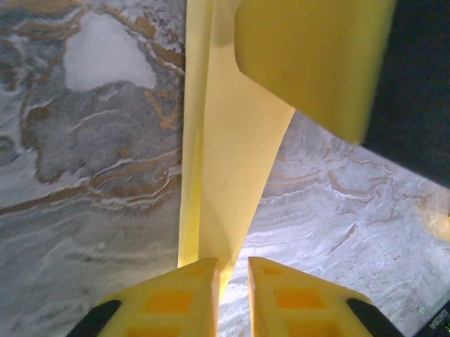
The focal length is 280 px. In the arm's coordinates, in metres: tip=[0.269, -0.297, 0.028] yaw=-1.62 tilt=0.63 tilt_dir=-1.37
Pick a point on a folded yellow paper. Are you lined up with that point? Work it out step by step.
Folded yellow paper: pixel (225, 161)
Going straight down, the gripper lands at: (216, 258)
Gap right in the picture ≈ 0.004 m
Gap up in the picture ≈ 0.035 m
Picture right, in the arm's axes = (cos(yaw), sin(yaw)) = (cos(-1.62), sin(-1.62)) = (-0.049, -0.999)
Picture up, in the arm's axes = (-sin(yaw), cos(yaw)) = (0.999, -0.049)
Move = gap right × picture right + gap up × picture up = 0.004 × (-0.049, -0.999) + 0.035 × (0.999, -0.049) = (0.035, -0.006) m
Target = tip + move = (0.269, -0.297) + (0.035, -0.006) = (0.304, -0.303) m
Length of the move = √(0.035² + (-0.006)²) = 0.036 m
Lined up (within 0.02 m)? 0.036 ≥ 0.02, so no
